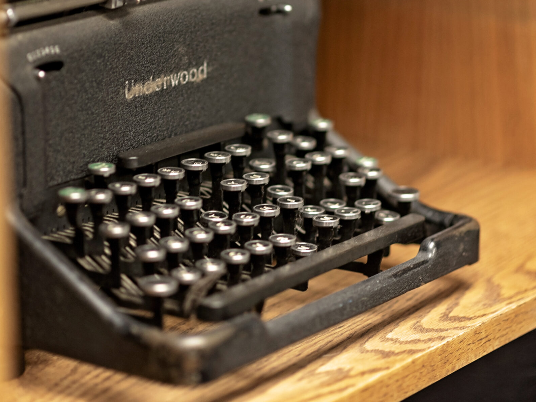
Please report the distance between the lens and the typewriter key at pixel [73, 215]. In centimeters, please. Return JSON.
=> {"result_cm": 90.3}
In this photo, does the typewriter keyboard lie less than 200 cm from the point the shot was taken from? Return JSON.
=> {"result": true}
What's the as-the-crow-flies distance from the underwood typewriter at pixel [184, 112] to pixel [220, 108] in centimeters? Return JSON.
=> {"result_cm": 4.1}
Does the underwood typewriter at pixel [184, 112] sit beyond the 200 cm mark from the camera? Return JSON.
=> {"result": false}
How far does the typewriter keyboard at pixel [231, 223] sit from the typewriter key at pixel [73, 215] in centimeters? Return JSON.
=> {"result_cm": 10.0}
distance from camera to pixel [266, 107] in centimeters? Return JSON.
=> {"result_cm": 110.6}
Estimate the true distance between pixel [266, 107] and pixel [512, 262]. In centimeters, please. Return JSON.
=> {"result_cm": 20.7}
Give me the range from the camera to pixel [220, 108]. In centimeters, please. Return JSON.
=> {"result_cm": 105.8}
